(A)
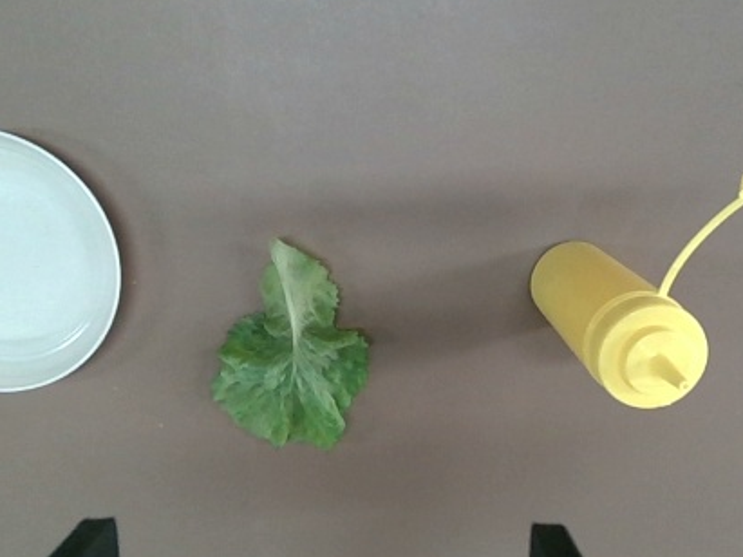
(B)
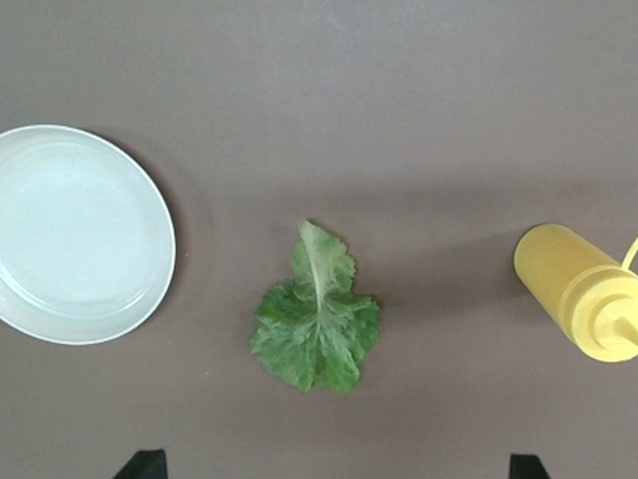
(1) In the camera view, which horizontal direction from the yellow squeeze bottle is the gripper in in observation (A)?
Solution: Left
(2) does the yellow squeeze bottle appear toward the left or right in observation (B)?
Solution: Right
